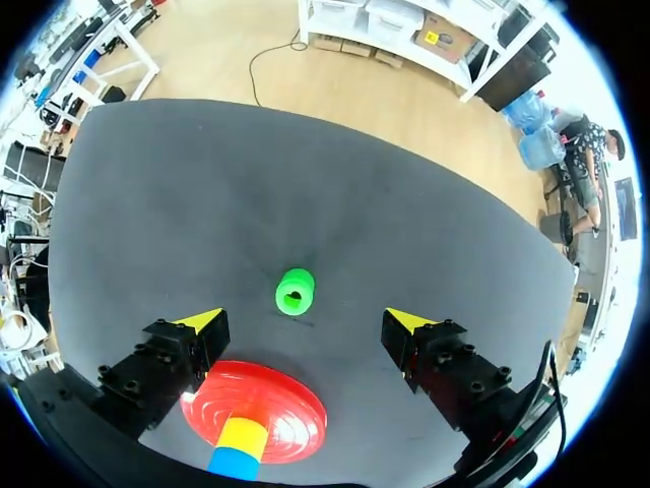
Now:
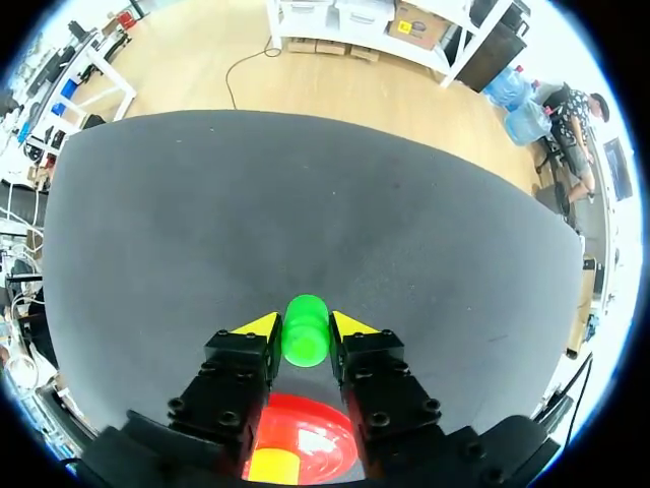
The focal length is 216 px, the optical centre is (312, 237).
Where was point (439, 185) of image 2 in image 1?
[432, 199]
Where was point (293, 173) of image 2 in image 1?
[298, 171]
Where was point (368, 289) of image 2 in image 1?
[351, 284]
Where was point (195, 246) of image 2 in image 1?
[202, 226]
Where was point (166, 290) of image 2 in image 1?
[170, 262]
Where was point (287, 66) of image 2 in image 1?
[311, 62]
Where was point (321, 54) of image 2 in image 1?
[346, 54]
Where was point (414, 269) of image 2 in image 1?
[397, 273]
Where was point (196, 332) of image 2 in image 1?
[192, 304]
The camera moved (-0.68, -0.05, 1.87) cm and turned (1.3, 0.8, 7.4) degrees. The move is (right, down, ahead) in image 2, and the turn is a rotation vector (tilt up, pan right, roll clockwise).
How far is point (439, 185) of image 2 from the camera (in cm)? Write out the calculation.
Same point in image 1: (432, 199)
Lens distortion: too large to triangulate
Depth ≈ 16.2 cm
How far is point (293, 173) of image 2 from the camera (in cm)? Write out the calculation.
Same point in image 1: (298, 171)
Lens distortion: small
Corrected for the turn = (298, 171) rotated by (-1.3, -0.8, -7.4) degrees = (287, 179)
Disparity in x = 287 − 293 = -6 px, too small to triangulate
Depth ≈ 16.0 cm
